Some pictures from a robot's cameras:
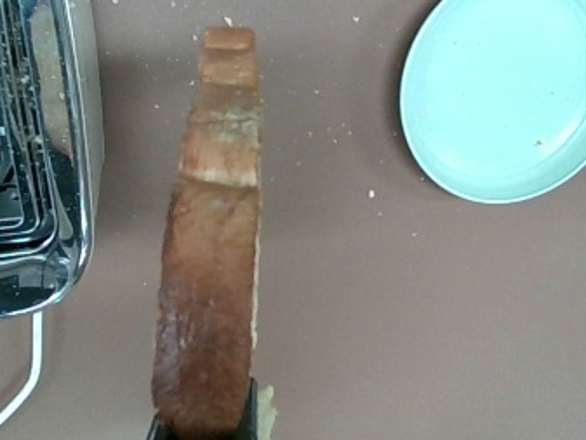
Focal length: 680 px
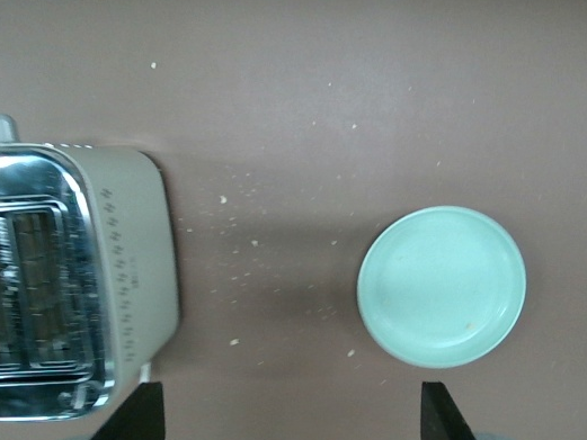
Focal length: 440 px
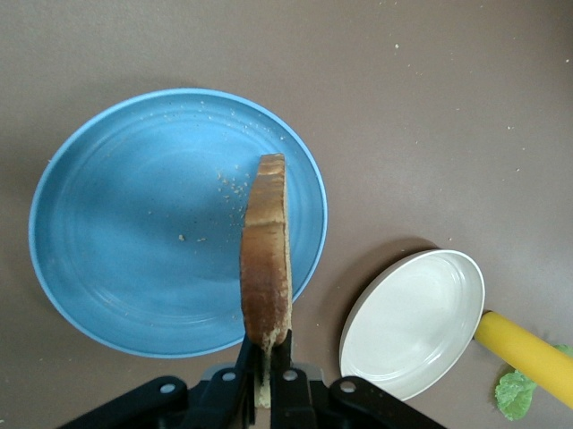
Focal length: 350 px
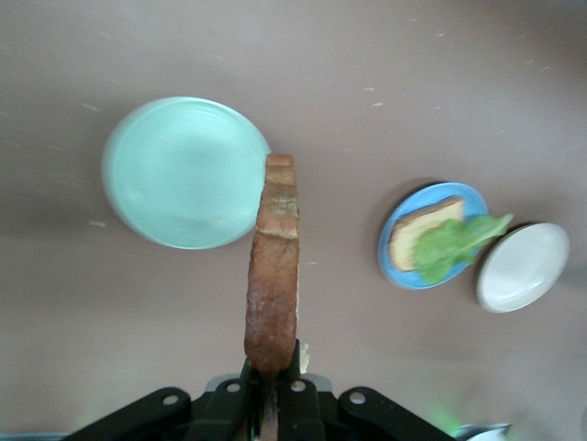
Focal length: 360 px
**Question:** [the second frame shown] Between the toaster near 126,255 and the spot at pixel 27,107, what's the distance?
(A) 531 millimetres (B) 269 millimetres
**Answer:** (B)

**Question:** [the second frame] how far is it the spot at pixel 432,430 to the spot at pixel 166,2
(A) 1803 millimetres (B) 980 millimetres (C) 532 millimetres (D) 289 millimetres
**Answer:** (C)

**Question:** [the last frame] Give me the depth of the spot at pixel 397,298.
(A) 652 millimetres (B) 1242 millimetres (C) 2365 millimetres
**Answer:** (A)

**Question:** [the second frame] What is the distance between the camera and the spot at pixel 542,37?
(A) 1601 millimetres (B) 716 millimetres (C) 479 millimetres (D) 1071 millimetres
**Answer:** (C)

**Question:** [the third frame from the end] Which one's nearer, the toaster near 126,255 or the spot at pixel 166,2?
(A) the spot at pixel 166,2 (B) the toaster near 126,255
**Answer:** (B)

